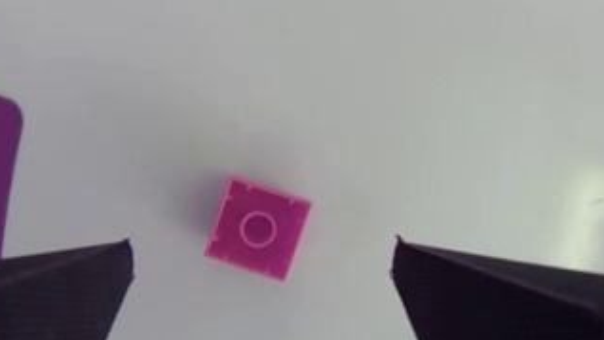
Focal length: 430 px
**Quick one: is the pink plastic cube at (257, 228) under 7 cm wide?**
Yep

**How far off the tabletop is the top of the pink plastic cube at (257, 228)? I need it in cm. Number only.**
2.2

